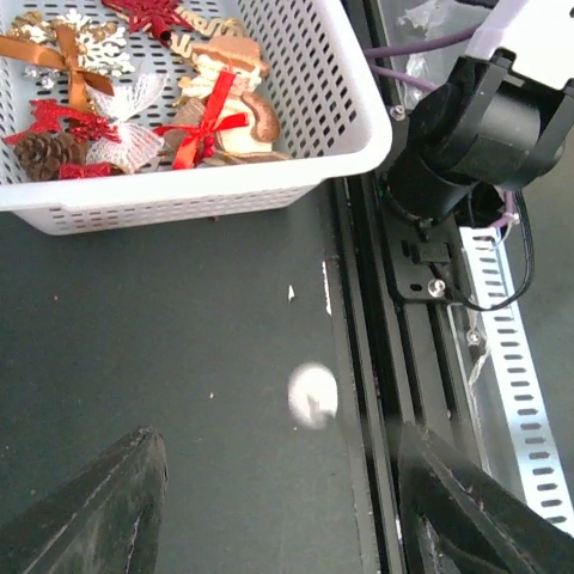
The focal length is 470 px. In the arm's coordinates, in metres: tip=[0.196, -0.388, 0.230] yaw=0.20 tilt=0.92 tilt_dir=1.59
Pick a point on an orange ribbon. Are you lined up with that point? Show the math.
Orange ribbon: at (63, 60)
Spot straight below the gripper: (203, 494)
Gap right in the picture ≈ -0.136 m
Gap up in the picture ≈ 0.298 m
Picture right, in the arm's axes = (cos(yaw), sin(yaw)) = (cos(0.20), sin(0.20)) = (0.980, 0.199)
Picture up, in the arm's axes = (-sin(yaw), cos(yaw)) = (-0.199, 0.980)
Move = gap right × picture right + gap up × picture up = -0.136 × (0.980, 0.199) + 0.298 × (-0.199, 0.980) = (-0.193, 0.265) m
Target = tip + move = (0.196, -0.388) + (-0.193, 0.265) = (0.003, -0.123) m
Length of the move = √((-0.193)² + 0.265²) = 0.328 m
Lined up (within 0.02 m)? 0.328 ≥ 0.02, so no
